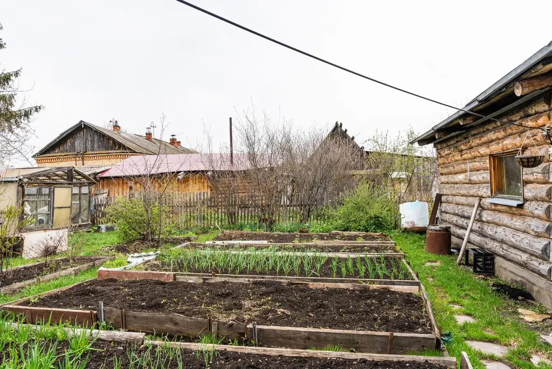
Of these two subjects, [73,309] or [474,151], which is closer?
[73,309]

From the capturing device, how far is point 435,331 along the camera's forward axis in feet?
10.2

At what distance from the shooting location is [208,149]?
13.5 m

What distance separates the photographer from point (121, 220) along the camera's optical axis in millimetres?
8359

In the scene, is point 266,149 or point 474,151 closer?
point 474,151

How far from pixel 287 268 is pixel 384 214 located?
18.2 ft

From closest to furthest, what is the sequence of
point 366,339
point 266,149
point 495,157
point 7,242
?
point 366,339 < point 7,242 < point 495,157 < point 266,149

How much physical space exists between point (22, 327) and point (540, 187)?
262 inches

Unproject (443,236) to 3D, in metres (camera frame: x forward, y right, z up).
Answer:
(7.87, 3.90, -1.21)

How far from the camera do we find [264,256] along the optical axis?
605 cm

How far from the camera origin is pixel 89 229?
1359 centimetres

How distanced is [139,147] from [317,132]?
17.8m

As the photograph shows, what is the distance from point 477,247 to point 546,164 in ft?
9.83

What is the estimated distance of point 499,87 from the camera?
4719 mm

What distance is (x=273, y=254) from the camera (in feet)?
19.8

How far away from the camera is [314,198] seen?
1211 cm

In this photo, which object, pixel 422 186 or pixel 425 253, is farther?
pixel 422 186

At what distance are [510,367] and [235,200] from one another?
9730 mm

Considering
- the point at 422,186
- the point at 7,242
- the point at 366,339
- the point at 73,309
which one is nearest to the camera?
the point at 366,339

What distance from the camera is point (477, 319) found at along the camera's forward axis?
14.0 ft

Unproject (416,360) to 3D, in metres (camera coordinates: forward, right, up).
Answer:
(2.64, 1.10, -1.37)

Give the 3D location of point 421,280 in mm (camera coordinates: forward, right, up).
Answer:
(5871, 2517, -1662)

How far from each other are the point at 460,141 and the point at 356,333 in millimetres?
7044
